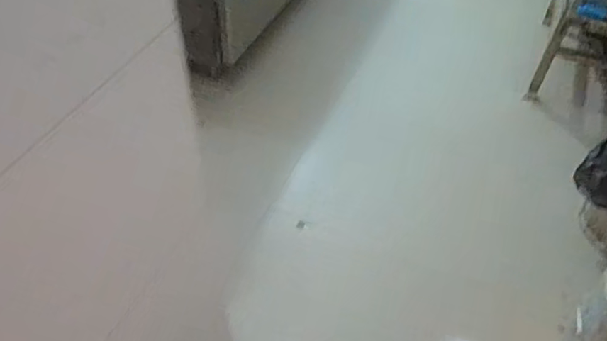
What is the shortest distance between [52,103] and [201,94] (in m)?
1.469

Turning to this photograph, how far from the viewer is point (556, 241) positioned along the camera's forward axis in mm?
1601

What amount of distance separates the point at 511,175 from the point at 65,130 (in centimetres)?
166.4

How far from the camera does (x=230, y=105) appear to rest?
6.193 ft

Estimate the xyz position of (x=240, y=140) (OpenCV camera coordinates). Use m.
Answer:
(-0.227, -0.113, 1.953)

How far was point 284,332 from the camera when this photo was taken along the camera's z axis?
1.517m

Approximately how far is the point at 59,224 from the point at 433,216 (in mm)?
1394

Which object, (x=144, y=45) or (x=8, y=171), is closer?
(x=8, y=171)

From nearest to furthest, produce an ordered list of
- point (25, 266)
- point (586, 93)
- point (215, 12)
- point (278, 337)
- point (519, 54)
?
point (25, 266) < point (278, 337) < point (215, 12) < point (586, 93) < point (519, 54)

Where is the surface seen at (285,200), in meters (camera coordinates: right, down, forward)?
(-0.052, 0.089, 1.614)

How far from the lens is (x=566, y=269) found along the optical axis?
1554mm

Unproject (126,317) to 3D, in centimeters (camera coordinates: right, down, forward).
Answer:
(-17.4, 14.5, 54.4)

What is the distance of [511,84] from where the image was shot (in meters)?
2.074

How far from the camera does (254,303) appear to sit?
1.509 m

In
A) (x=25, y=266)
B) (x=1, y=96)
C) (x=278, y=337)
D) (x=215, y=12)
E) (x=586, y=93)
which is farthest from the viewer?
(x=586, y=93)

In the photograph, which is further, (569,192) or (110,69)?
(569,192)

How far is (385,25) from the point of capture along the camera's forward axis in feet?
7.277

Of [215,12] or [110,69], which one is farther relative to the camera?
[215,12]

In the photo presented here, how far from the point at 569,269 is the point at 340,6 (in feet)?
4.358

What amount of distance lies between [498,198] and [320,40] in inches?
37.12

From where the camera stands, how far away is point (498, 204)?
1681 mm

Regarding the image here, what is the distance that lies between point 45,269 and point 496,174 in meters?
1.606

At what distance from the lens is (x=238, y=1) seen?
1.639m
